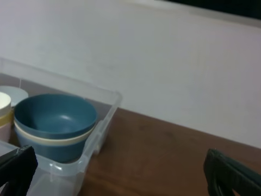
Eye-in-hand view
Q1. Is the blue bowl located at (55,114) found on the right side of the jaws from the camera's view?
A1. No.

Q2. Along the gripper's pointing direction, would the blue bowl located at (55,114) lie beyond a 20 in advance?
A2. No.

